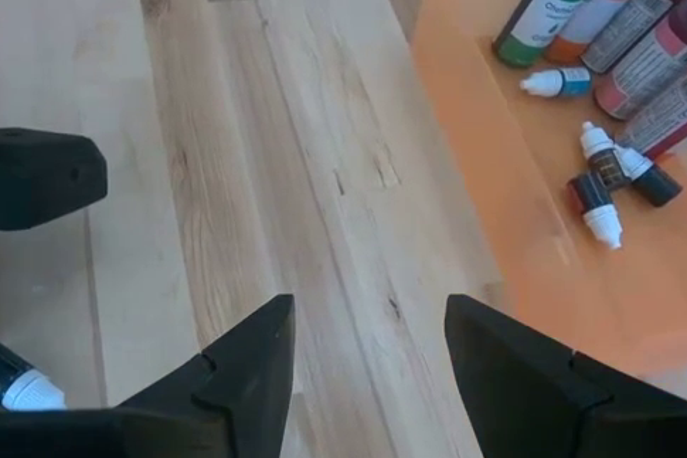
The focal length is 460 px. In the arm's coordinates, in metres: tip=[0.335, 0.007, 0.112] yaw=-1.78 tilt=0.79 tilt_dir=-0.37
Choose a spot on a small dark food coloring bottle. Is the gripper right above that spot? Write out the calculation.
Small dark food coloring bottle: at (0, 373)
Where the gripper would land: (307, 376)
Gap right in the picture ≈ -0.130 m
Gap up in the picture ≈ -0.003 m
Picture right, in the arm's axes = (cos(yaw), sin(yaw)) = (cos(-1.78), sin(-1.78)) = (-0.208, -0.978)
Picture up, in the arm's axes = (-sin(yaw), cos(yaw)) = (0.978, -0.208)
Move = gap right × picture right + gap up × picture up = -0.130 × (-0.208, -0.978) + (-0.003) × (0.978, -0.208) = (0.024, 0.128) m
Target = tip + move = (0.335, 0.007) + (0.024, 0.128) = (0.359, 0.135) m
Length of the move = √(0.024² + 0.128²) = 0.130 m
Lined up (within 0.02 m)? 0.130 ≥ 0.02, so no
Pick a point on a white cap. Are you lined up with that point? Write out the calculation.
White cap: at (604, 223)
Where the gripper would land: (307, 376)
Gap right in the picture ≈ 0.174 m
Gap up in the picture ≈ 0.088 m
Picture right, in the arm's axes = (cos(yaw), sin(yaw)) = (cos(-1.78), sin(-1.78)) = (-0.208, -0.978)
Picture up, in the arm's axes = (-sin(yaw), cos(yaw)) = (0.978, -0.208)
Move = gap right × picture right + gap up × picture up = 0.174 × (-0.208, -0.978) + 0.088 × (0.978, -0.208) = (0.050, -0.188) m
Target = tip + move = (0.335, 0.007) + (0.050, -0.188) = (0.385, -0.181) m
Length of the move = √(0.050² + (-0.188)²) = 0.195 m
Lined up (within 0.02 m)? 0.195 ≥ 0.02, so no
